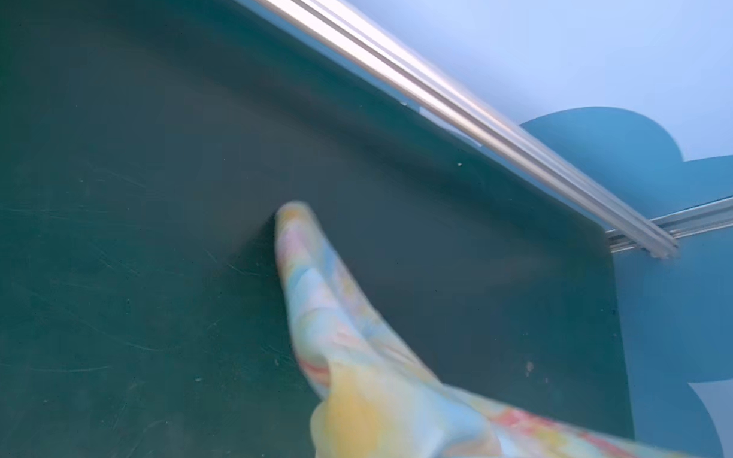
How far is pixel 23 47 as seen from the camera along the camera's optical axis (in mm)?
285

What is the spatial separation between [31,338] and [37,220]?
0.236 feet

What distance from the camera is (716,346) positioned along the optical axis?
24.35 inches

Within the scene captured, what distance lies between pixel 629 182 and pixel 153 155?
26.06 inches

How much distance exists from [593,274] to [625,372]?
0.16 m

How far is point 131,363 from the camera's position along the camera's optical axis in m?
0.29

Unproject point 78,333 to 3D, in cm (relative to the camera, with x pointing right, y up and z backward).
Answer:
(-19.2, -6.5, -27.3)

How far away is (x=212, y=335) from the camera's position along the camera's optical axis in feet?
1.05

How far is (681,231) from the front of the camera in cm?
67.2

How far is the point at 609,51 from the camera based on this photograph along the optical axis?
413 mm

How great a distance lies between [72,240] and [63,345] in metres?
0.07

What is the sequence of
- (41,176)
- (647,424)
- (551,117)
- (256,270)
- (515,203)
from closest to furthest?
(41,176) < (256,270) < (551,117) < (515,203) < (647,424)

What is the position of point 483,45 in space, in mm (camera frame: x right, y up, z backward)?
(127, 186, -426)

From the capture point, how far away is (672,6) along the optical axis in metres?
0.36

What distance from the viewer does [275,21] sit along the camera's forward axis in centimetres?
41.4

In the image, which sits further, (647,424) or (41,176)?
(647,424)

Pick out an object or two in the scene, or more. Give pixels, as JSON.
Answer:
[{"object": "skirt", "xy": [421, 428]}]

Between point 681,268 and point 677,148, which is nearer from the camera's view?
point 677,148
